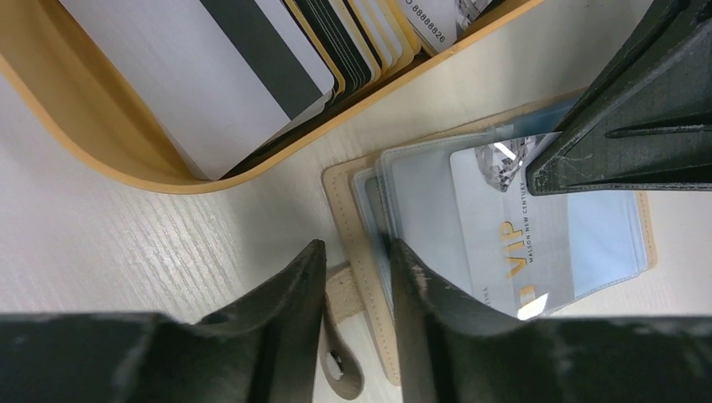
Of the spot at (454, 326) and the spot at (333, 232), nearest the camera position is the spot at (454, 326).
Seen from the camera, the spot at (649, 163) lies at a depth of 139 millimeters.
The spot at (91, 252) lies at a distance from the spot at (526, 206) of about 178 millimeters.
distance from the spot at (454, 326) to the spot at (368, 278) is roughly 97 millimeters
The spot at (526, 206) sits 166 millimeters from the camera.
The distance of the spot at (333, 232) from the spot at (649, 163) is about 127 millimeters.
